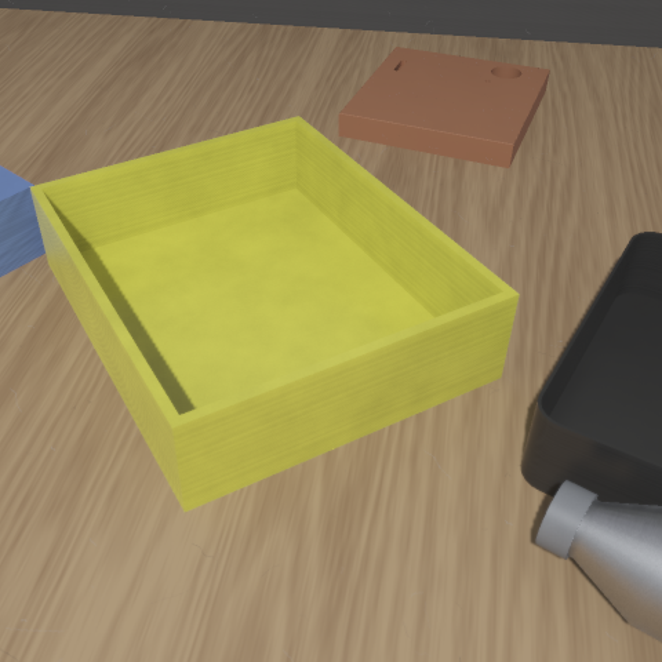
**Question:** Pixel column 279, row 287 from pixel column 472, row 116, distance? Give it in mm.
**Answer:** 243 millimeters

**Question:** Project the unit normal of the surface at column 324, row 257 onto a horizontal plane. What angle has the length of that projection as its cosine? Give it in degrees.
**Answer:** 90°

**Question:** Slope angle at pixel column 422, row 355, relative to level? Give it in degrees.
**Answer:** 90°

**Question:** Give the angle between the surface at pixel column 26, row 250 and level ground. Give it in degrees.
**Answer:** 90°

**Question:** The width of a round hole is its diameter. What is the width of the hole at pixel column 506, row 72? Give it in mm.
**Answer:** 25 millimeters

